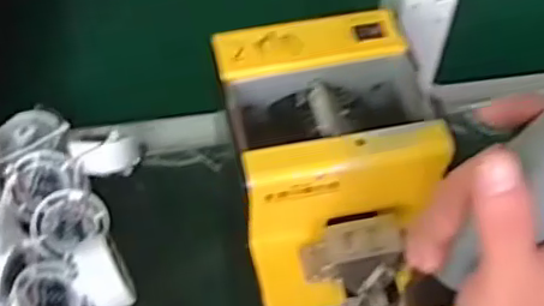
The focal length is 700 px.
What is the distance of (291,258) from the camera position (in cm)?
43.2

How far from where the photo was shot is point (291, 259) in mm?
431

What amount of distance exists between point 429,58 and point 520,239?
28.9cm

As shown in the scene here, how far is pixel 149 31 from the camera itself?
73.6cm

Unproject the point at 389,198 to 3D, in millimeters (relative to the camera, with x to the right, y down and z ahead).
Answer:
(75, 29, 445)

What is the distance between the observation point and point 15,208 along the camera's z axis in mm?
517

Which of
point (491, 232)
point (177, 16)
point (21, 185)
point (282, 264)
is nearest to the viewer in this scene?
point (491, 232)

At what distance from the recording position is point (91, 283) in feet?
1.502

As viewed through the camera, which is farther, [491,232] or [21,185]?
[21,185]

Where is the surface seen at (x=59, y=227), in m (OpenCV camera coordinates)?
(-0.156, 0.054, 0.504)

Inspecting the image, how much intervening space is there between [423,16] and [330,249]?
193 millimetres

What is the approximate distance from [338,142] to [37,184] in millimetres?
249

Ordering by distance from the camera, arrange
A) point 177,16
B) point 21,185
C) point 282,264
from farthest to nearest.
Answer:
point 177,16 > point 21,185 > point 282,264

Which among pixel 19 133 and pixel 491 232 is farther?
pixel 19 133

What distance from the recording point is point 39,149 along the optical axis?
53.9 centimetres

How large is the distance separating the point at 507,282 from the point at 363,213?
17.9 centimetres

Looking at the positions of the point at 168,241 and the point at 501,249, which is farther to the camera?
the point at 168,241

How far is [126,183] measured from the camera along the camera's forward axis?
0.553 m

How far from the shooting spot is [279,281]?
1.389 feet

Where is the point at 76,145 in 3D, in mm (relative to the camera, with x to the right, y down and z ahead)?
(-155, -6, 546)

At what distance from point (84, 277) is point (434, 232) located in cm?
24.9

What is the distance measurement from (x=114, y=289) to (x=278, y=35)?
201 mm

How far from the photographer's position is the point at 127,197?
548mm
